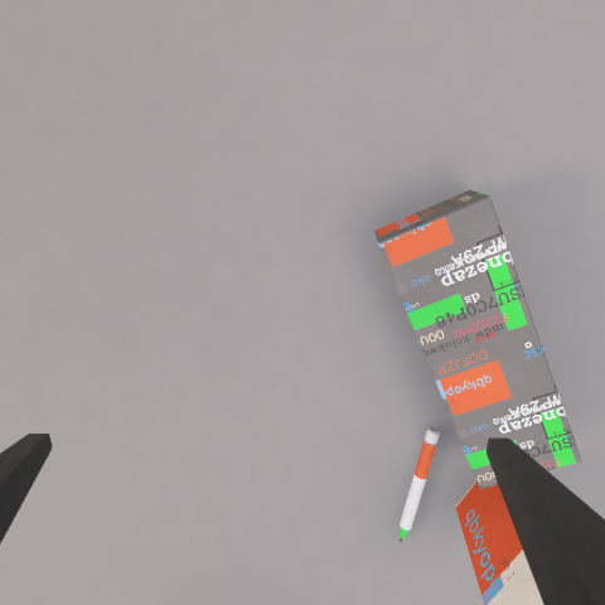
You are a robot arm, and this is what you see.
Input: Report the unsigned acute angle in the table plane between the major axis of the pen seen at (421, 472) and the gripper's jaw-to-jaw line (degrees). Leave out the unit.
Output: 80
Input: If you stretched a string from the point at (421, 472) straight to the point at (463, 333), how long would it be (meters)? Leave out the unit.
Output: 0.107
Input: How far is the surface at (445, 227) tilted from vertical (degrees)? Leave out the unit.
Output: 90
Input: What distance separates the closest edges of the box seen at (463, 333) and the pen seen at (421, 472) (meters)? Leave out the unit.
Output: 0.009
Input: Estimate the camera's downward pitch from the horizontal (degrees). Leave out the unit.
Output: 72
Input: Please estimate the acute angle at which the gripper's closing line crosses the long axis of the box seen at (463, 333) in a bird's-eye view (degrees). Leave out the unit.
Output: 66
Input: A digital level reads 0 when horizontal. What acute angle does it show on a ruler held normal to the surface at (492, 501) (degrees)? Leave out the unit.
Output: 0
